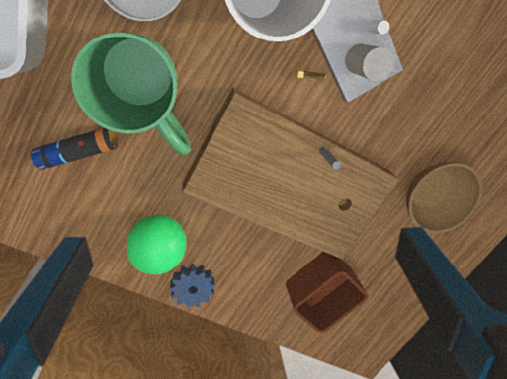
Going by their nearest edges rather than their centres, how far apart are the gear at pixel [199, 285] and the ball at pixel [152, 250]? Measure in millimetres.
28 millimetres
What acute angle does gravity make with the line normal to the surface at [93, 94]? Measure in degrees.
86°
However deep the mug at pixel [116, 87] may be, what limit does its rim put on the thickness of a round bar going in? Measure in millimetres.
67 millimetres
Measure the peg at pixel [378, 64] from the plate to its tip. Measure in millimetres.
39 millimetres
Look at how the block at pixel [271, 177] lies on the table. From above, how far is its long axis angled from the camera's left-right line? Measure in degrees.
29°
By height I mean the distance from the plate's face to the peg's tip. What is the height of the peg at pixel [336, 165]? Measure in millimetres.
37 millimetres
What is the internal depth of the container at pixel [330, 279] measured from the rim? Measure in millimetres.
38 millimetres
